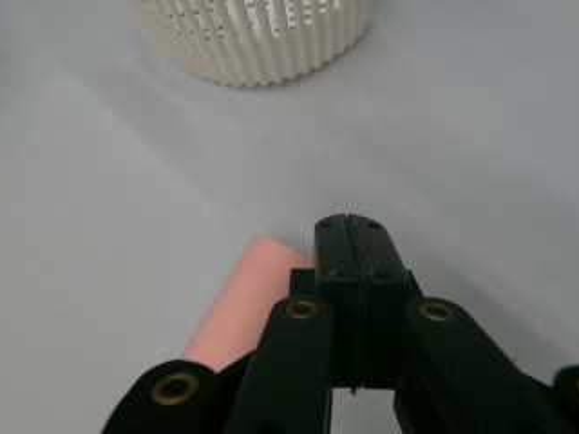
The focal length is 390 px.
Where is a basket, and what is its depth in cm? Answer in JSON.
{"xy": [254, 35], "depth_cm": 17.2}
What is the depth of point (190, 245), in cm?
16.9
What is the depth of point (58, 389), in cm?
14.9
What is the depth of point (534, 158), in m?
0.168
